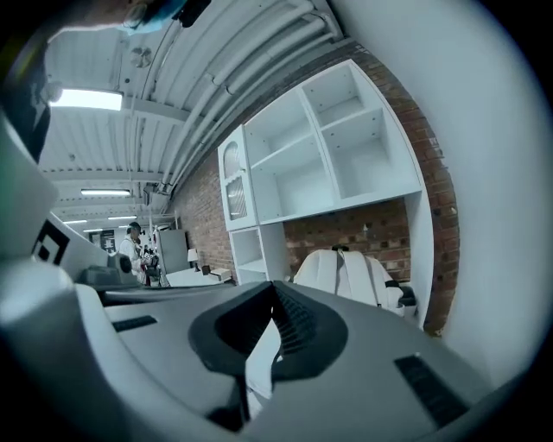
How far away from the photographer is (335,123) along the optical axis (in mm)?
413

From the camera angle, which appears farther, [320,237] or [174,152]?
[174,152]

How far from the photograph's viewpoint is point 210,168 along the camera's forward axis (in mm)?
1665

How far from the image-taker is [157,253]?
189.3 cm

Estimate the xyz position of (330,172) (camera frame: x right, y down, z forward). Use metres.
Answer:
(0.206, -0.170, 0.449)

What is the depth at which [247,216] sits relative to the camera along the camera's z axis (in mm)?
707

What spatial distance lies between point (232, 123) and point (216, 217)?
1.189 metres

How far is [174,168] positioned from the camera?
6.505 feet

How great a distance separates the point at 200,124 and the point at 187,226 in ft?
6.165

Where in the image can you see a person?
[131,243]

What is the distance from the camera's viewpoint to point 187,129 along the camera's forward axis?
1205 millimetres

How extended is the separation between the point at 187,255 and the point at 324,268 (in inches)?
107.44

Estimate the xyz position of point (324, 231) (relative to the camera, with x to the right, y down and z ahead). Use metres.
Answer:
(0.304, 0.085, 0.773)

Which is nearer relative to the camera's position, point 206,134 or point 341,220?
point 341,220

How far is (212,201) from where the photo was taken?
1633 millimetres

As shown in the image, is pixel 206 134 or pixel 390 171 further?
pixel 206 134

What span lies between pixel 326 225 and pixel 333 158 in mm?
405

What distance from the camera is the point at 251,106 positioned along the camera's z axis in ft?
3.766
